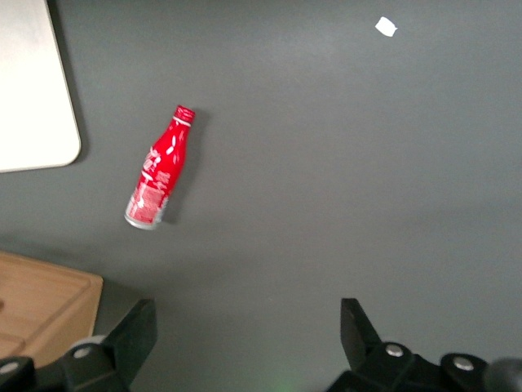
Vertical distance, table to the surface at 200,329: 0.0cm
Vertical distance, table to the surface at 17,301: 9.2cm
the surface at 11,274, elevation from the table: 4.3cm
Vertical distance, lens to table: 49.6cm
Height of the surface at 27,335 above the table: 14.5cm
